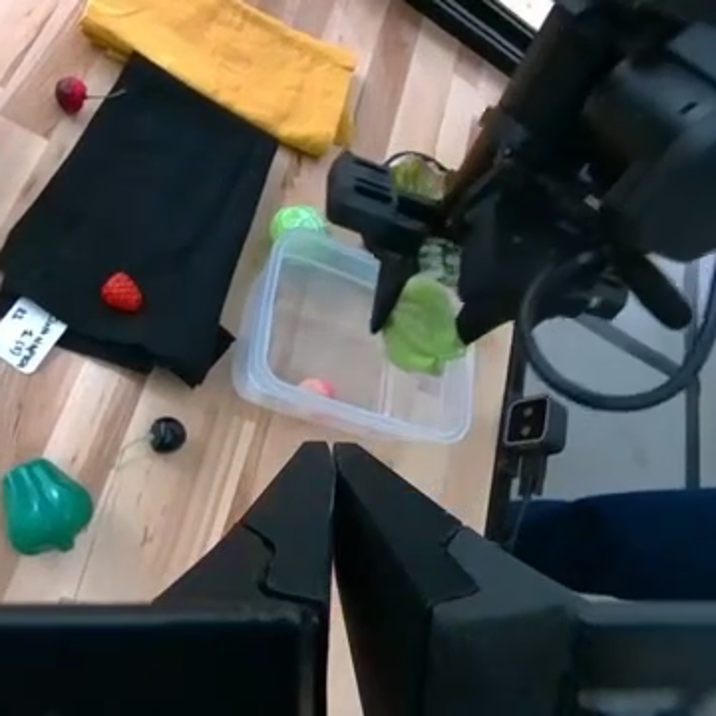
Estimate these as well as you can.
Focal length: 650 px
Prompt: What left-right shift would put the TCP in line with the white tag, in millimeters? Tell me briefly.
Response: Best guess: 182 mm left.

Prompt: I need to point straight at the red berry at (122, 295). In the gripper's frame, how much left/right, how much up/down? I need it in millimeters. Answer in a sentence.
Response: It's 122 mm left and 52 mm down in the gripper's frame.

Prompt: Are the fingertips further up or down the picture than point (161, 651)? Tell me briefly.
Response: The fingertips are further up in the picture.

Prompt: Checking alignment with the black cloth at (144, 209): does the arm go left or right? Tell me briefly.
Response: The answer is left.

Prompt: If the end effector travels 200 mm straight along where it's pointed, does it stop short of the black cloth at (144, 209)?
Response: yes

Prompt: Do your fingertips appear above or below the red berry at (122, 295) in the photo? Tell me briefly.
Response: In the photo, the fingertips are below the red berry at (122, 295).

